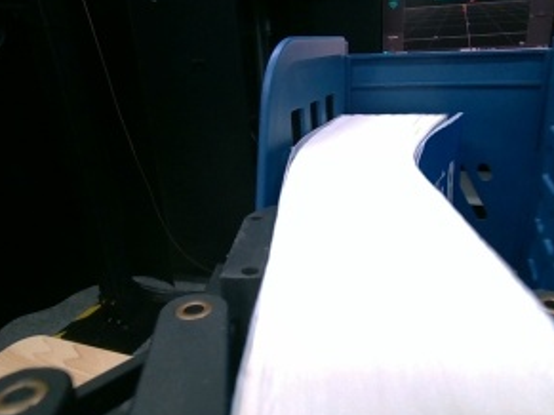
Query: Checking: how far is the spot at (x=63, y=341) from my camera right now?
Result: 0.4 meters.
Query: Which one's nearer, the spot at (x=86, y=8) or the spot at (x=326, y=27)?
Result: The spot at (x=86, y=8).
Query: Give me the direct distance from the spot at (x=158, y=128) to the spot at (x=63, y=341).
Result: 1.0 meters.
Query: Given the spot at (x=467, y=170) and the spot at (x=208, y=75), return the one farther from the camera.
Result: The spot at (x=208, y=75).
